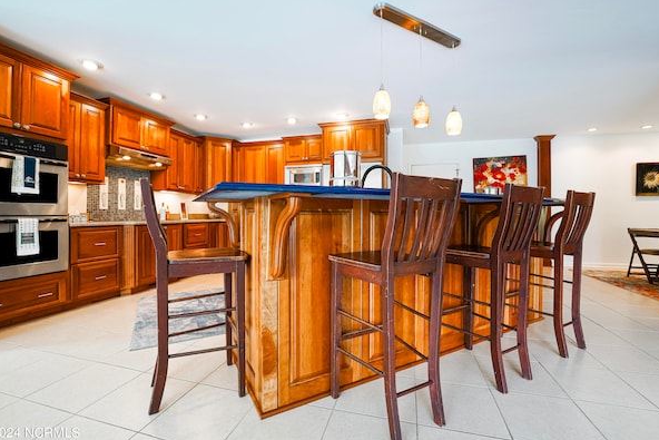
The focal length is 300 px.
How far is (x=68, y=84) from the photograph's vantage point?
2.96 meters

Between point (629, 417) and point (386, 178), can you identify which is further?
point (386, 178)

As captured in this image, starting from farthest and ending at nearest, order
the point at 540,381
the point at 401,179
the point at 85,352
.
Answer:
the point at 85,352 > the point at 540,381 > the point at 401,179

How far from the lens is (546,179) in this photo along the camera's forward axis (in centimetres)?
523

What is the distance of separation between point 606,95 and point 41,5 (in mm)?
5520

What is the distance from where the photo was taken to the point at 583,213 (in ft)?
6.40

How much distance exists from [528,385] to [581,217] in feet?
3.84

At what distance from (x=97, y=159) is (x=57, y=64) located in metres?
0.98

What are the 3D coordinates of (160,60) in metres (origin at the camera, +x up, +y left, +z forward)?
(1.51, 1.60, 2.84)

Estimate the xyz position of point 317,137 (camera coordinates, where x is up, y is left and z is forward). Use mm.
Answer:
(1349, 185, 4838)

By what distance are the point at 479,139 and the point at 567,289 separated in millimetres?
3143

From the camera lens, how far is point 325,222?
4.91 feet

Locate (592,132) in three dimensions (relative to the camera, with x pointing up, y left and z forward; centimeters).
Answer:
(153, -459, 504)

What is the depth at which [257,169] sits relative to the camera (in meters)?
5.32

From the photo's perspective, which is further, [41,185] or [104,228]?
[104,228]

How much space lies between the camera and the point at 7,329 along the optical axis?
2478mm

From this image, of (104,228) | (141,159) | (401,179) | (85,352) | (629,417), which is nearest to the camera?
(401,179)

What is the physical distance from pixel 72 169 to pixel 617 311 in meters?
5.67

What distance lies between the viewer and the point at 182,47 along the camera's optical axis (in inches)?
103

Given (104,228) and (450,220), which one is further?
(104,228)

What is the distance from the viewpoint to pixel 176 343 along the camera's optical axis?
7.10 ft

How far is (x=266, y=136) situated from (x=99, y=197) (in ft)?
8.70

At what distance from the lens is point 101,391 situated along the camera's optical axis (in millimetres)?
1569
